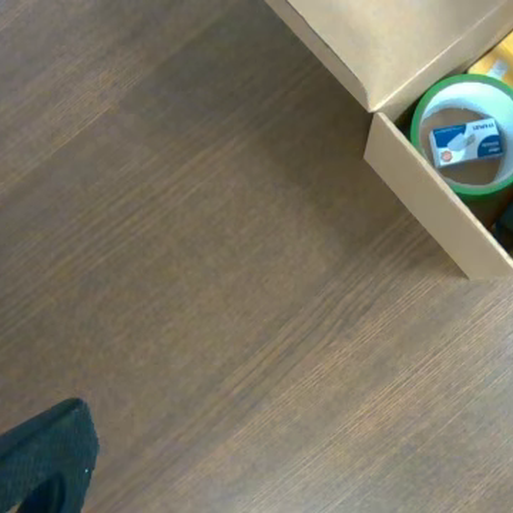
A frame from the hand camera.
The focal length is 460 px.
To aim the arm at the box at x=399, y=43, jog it 4.6 cm right and 6.6 cm up.
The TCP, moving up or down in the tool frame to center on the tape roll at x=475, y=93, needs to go 3.0 cm up.
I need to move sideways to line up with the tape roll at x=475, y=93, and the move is 11.4 cm right.
